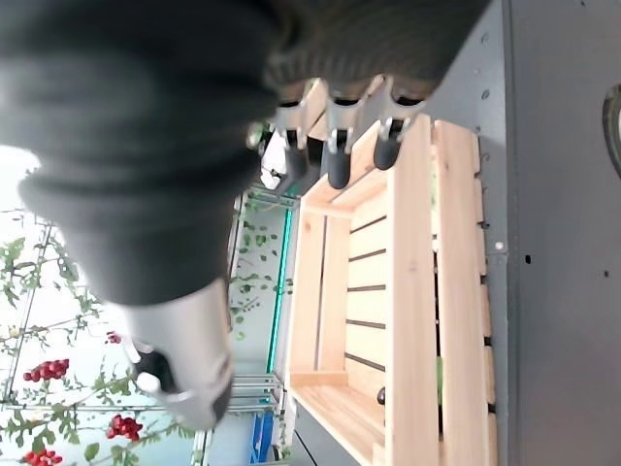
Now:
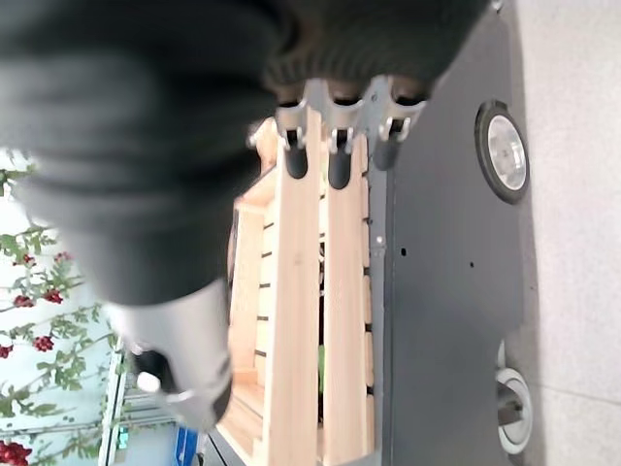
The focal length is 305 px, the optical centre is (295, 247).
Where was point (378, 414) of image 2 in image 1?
[502, 434]
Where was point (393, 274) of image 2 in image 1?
[517, 283]
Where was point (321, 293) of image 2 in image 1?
[436, 302]
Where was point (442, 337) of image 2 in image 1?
[574, 354]
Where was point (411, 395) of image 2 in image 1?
[540, 416]
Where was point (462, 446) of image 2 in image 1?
out of view
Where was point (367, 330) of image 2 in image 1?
[486, 344]
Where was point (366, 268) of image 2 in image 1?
[483, 276]
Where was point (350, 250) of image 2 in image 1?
[466, 258]
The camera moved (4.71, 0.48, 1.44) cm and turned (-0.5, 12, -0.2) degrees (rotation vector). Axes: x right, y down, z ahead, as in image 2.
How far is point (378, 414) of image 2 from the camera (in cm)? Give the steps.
Same point in image 1: (502, 434)
Lens distortion: small
Corrected for the turn = (502, 434) rotated by (0.5, -12, 0.2) degrees = (418, 411)
Shift in x = 418 - 378 = 40 px
Pixels from centre = 418 - 295 = 123 px
Depth = (focal length * move right - pixels from centre * move ahead) / shift = (305 * 4.71 - 123 * 1.44) / 40 = (1436.55 - 177.12) / 40 = 1259.43 / 40 = 31.5 cm
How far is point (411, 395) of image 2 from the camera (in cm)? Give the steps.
Same point in image 1: (540, 416)
Lens distortion: small
Corrected for the turn = (540, 416) rotated by (0.5, -12, 0.2) degrees = (448, 392)
Shift in x = 448 - 411 = 37 px
Pixels from centre = 448 - 295 = 153 px
Depth = (focal length * move right - pixels from centre * move ahead) / shift = (305 * 4.71 - 153 * 1.44) / 37 = (1436.55 - 220.32) / 37 = 1216.23 / 37 = 32.9 cm
